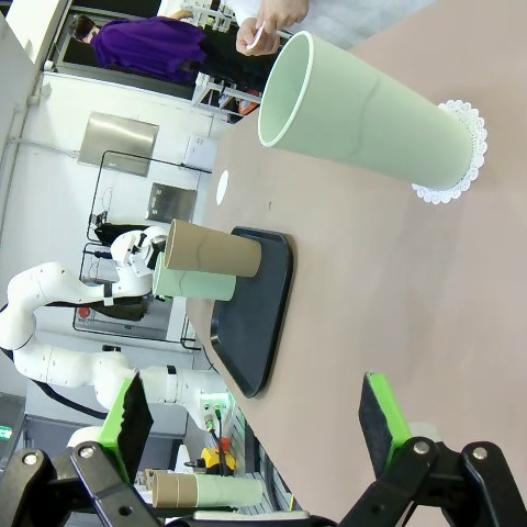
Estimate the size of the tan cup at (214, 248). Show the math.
Physical span ~ 16.4 cm
Opposite edges: (167, 244), (261, 252)
Span in pixels = sqrt((261 - 167)**2 + (252 - 244)**2) = 94 px
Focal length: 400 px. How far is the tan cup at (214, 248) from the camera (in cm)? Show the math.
Distance = focal length * physical span / span in pixels = 400 * 16.4 / 94 = 69.8 cm
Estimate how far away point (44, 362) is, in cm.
100.3
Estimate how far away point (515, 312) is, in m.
0.225
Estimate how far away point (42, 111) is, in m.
3.893
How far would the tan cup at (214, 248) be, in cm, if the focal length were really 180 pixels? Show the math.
Distance = focal length * physical span / span in pixels = 180 * 16.4 / 94 = 31.4 cm
